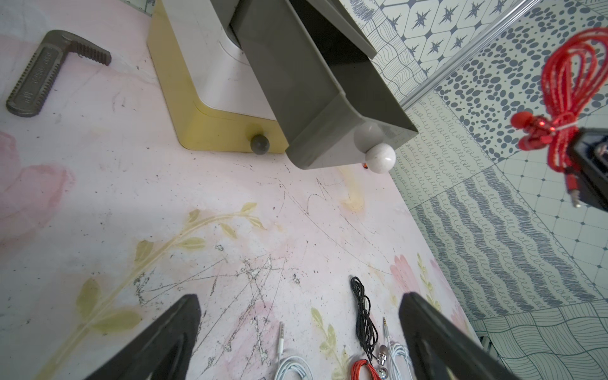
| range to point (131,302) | 17.4 cm |
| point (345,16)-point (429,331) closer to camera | point (429,331) |
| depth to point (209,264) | 22.8 cm |
